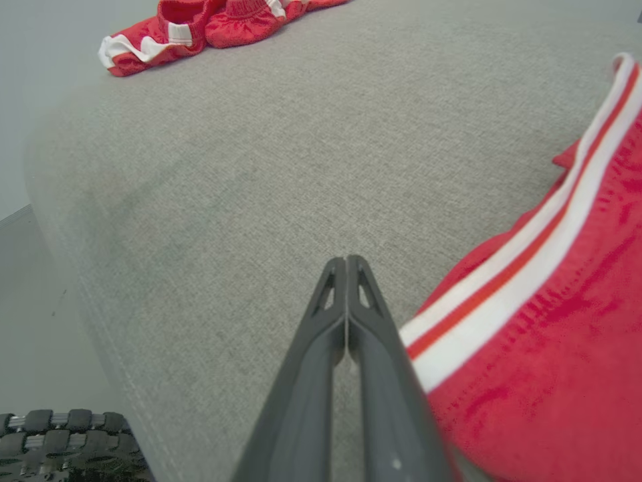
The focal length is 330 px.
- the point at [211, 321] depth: 0.151 m.
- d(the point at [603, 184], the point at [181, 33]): 0.369 m.
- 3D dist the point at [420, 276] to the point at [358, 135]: 0.101 m.
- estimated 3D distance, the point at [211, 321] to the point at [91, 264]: 0.103 m.
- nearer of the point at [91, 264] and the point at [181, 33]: The point at [91, 264].
